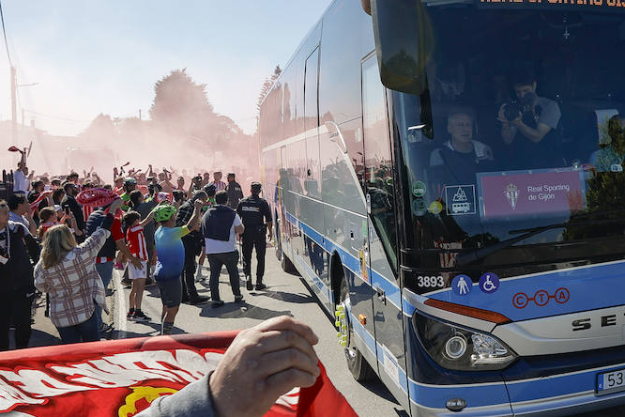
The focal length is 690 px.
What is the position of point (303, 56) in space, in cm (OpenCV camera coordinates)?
(-9, -206, 957)

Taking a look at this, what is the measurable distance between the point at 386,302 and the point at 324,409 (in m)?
3.00

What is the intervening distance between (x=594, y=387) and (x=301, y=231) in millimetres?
6765

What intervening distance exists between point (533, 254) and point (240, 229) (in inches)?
331

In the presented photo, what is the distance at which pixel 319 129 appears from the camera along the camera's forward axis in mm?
7878

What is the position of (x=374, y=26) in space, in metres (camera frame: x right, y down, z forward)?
(0.36, -1.01, 3.86)

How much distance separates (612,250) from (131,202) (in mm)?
9556

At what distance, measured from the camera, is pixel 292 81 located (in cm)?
1079

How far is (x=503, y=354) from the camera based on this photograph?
13.4 ft

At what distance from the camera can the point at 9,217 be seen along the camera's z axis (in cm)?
843

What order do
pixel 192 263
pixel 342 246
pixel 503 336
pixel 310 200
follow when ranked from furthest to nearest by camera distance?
pixel 192 263, pixel 310 200, pixel 342 246, pixel 503 336

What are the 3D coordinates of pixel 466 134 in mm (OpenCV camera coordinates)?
(986, -469, 4315)

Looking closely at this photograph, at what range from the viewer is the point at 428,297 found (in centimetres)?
413

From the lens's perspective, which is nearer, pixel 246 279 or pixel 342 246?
pixel 342 246

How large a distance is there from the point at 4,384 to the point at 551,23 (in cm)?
387

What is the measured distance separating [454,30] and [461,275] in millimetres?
1601

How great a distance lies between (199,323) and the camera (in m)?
10.4

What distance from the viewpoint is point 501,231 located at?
13.6ft

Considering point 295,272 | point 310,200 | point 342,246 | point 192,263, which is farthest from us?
point 295,272

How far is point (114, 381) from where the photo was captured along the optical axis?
231 centimetres

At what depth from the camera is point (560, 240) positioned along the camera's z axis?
13.5 ft

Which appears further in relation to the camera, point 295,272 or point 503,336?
point 295,272

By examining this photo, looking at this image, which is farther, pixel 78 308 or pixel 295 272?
pixel 295 272
